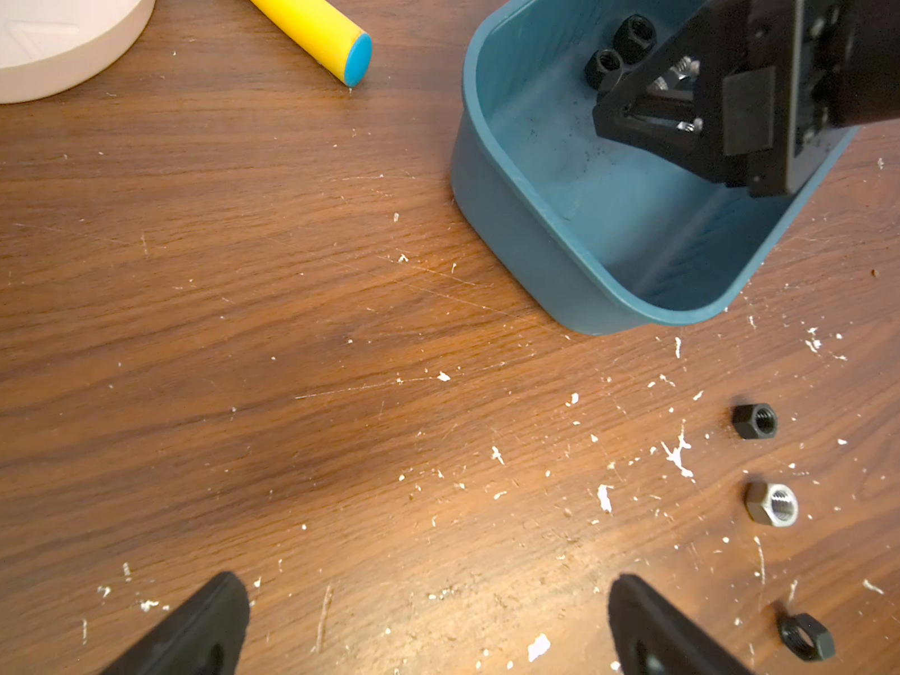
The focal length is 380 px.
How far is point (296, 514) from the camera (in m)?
0.183
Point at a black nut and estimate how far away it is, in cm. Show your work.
Pixel: (754, 418)
Opposite edges: (732, 422), (778, 420)
Size in pixels = sqrt((778 - 732)**2 + (422 - 420)**2) = 46 px
Real size ~ 2.7 cm
Depth = focal length * real size / size in pixels = 380 * 2.7 / 46 = 22.3 cm
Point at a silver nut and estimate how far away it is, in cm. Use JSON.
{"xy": [768, 498], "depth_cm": 22.8}
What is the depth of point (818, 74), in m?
0.133
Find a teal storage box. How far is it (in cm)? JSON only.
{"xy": [630, 244], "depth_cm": 24.9}
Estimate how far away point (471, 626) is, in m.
0.192
